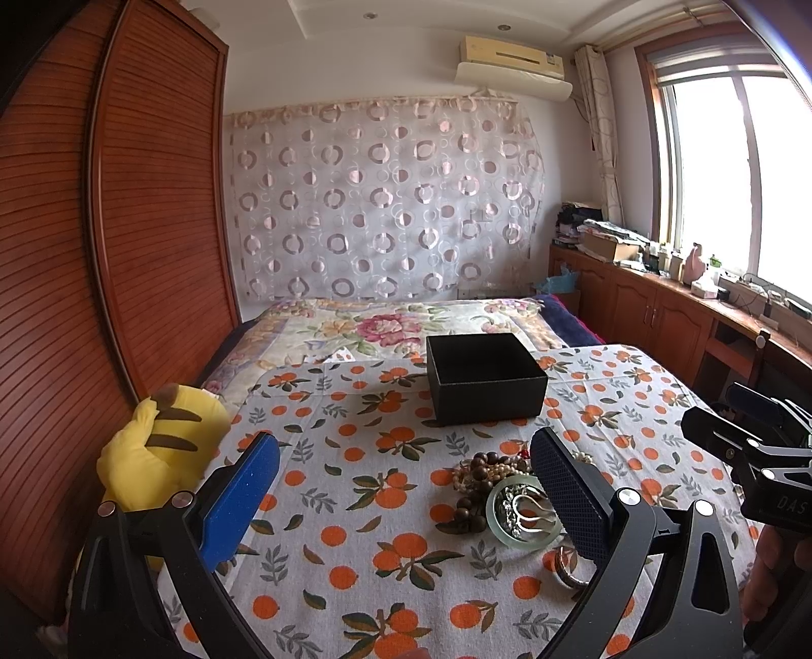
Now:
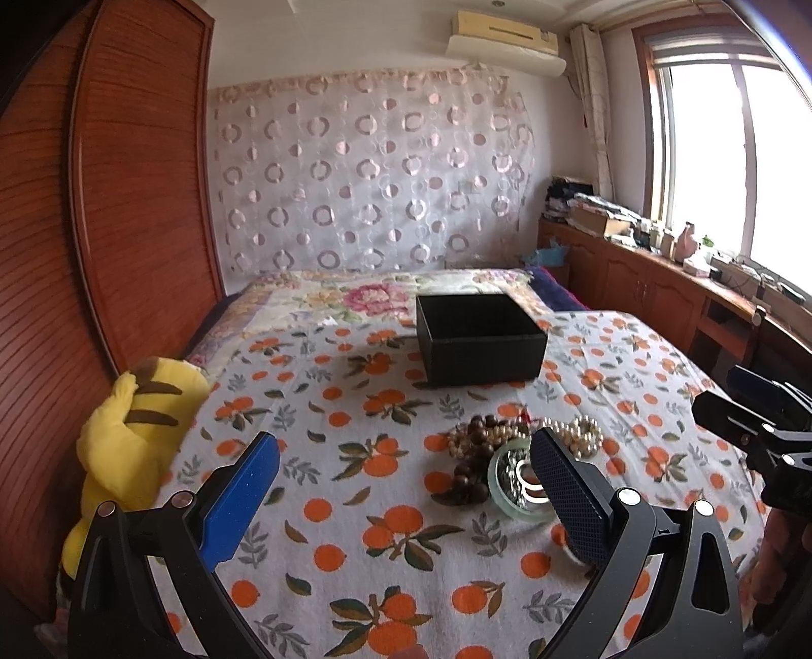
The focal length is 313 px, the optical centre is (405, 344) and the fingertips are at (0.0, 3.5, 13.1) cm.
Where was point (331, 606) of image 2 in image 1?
[343, 619]
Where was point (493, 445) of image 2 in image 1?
[492, 481]
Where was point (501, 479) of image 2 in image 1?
[498, 512]
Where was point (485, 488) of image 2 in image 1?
[484, 520]
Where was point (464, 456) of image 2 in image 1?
[467, 490]
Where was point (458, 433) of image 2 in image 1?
[461, 469]
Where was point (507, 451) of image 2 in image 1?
[505, 487]
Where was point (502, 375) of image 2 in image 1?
[505, 414]
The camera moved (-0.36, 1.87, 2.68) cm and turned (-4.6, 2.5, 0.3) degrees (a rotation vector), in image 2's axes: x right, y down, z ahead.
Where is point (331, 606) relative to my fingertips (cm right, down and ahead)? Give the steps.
In image 1: (343, 619)
Lens distortion: too large to triangulate
Depth by eye ≈ 13.6 cm
Right of the camera ≈ -4.5 cm
Down from the camera ≈ 15.9 cm
From the fingertips = (right, down, depth) − fingertips = (-4.5, 15.9, 13.6) − (0.0, 3.5, 13.1) = (-4.5, 12.4, 0.5) cm
Between the fingers? no
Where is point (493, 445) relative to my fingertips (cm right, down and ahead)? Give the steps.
In image 1: (492, 481)
Lens distortion: too large to triangulate
Depth by eye ≈ 22.8 cm
Right of the camera ≈ 6.8 cm
Down from the camera ≈ 7.8 cm
From the fingertips = (right, down, depth) − fingertips = (6.8, 7.8, 22.8) − (0.0, 3.5, 13.1) = (6.8, 4.3, 9.7) cm
Between the fingers? no
